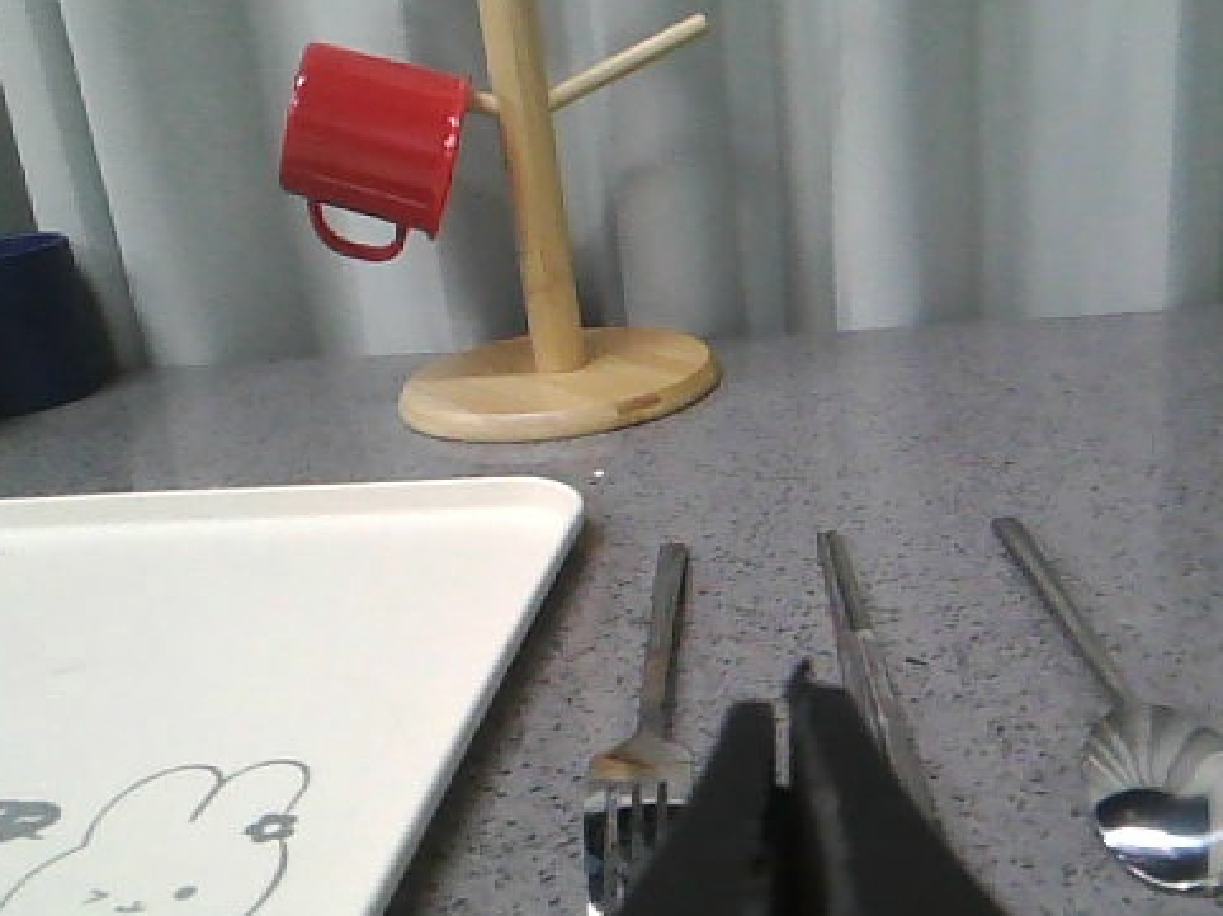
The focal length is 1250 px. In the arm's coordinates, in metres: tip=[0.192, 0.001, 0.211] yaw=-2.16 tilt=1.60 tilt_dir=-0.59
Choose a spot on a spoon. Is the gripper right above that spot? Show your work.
Spoon: pixel (1178, 805)
Where the gripper would land: below the picture
Gap right in the picture ≈ 0.075 m
Gap up in the picture ≈ 0.132 m
Picture right, in the arm's axes = (cos(yaw), sin(yaw)) = (cos(-2.16), sin(-2.16)) = (-0.556, -0.831)
Picture up, in the arm's axes = (-sin(yaw), cos(yaw)) = (0.831, -0.556)
Move = gap right · picture right + gap up · picture up = 0.075 · (-0.556, -0.831) + 0.132 · (0.831, -0.556) = (0.068, -0.136) m
Goal = tip + move = (0.192, 0.001) + (0.068, -0.136) = (0.260, -0.135) m
Length of the move = √(0.068² + (-0.136)²) = 0.152 m
Lined up (within 0.02 m)? 0.152 ≥ 0.02, so no
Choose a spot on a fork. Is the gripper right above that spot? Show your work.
Fork: pixel (638, 780)
Where the gripper would land: below the picture
Gap right in the picture ≈ -0.039 m
Gap up in the picture ≈ 0.124 m
Picture right, in the arm's axes = (cos(yaw), sin(yaw)) = (cos(-2.16), sin(-2.16)) = (-0.556, -0.831)
Picture up, in the arm's axes = (-sin(yaw), cos(yaw)) = (0.831, -0.556)
Move = gap right · picture right + gap up · picture up = -0.039 · (-0.556, -0.831) + 0.124 · (0.831, -0.556) = (0.125, -0.037) m
Goal = tip + move = (0.192, 0.001) + (0.125, -0.037) = (0.317, -0.036) m
Length of the move = √(0.125² + (-0.037)²) = 0.130 m
Lined up (within 0.02 m)? 0.130 ≥ 0.02, so no
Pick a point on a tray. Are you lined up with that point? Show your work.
Tray: pixel (232, 688)
Where the gripper would land: below the picture
Gap right in the picture ≈ -0.164 m
Gap up in the picture ≈ 0.209 m
Picture right, in the arm's axes = (cos(yaw), sin(yaw)) = (cos(-2.16), sin(-2.16)) = (-0.556, -0.831)
Picture up, in the arm's axes = (-sin(yaw), cos(yaw)) = (0.831, -0.556)
Move = gap right · picture right + gap up · picture up = -0.164 · (-0.556, -0.831) + 0.209 · (0.831, -0.556) = (0.265, 0.020) m
Goal = tip + move = (0.192, 0.001) + (0.265, 0.020) = (0.457, 0.021) m
Length of the move = √(0.265² + 0.020²) = 0.266 m
Lined up (within 0.02 m)? 0.266 ≥ 0.02, so no
